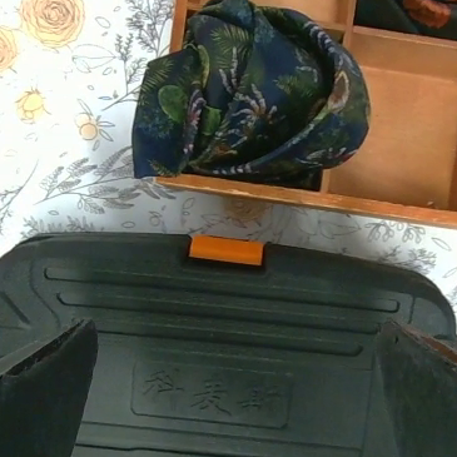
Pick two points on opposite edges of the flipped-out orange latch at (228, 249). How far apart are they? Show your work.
Physical size ≈ 3.6 cm
Opposite edges: (190, 245), (262, 254)
Size in pixels = √((262 - 190)² + (254 - 245)²) = 73 px
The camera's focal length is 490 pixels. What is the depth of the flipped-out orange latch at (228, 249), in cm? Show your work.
Distance = focal length × physical size / size in pixels = 490 × 3.6 / 73 = 24.2 cm
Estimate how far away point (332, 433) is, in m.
0.25
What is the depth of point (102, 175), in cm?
30.1
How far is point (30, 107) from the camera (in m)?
0.30
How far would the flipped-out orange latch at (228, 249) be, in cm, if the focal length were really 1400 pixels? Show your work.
Distance = focal length × physical size / size in pixels = 1400 × 3.6 / 73 = 69.0 cm
